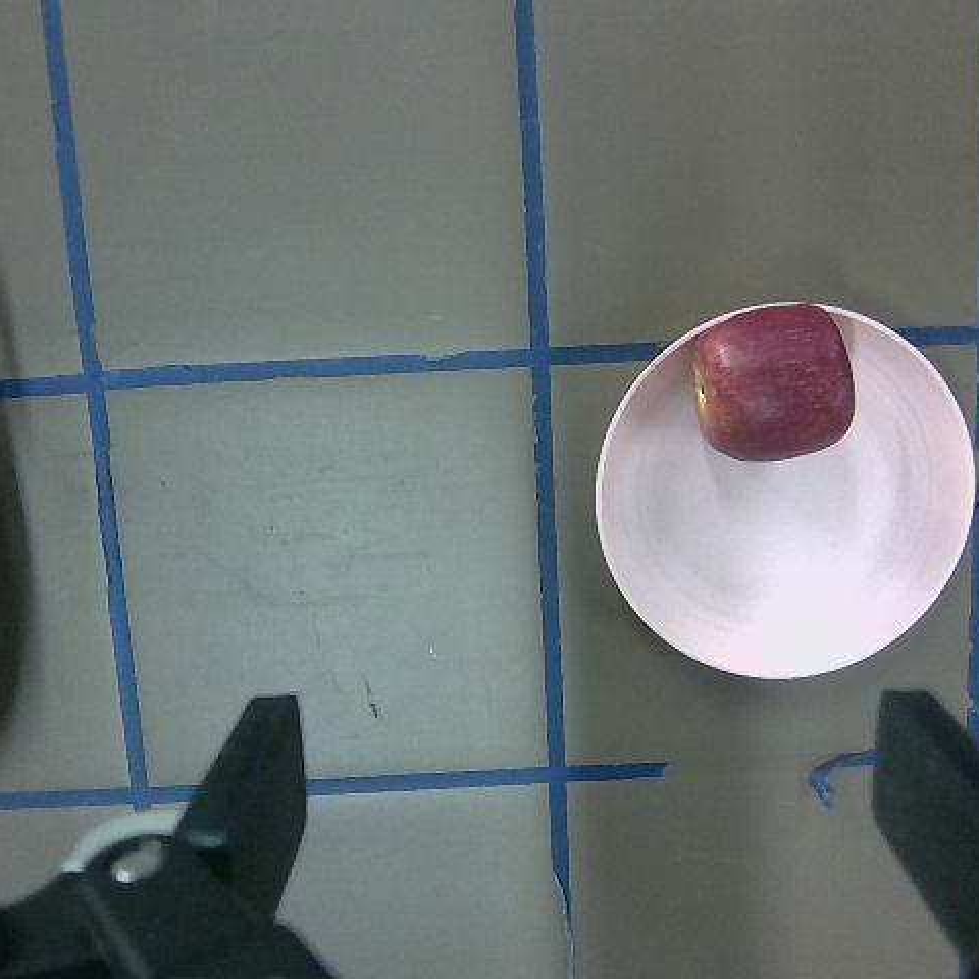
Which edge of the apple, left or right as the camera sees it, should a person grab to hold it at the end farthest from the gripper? right
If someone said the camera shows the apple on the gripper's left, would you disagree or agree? disagree
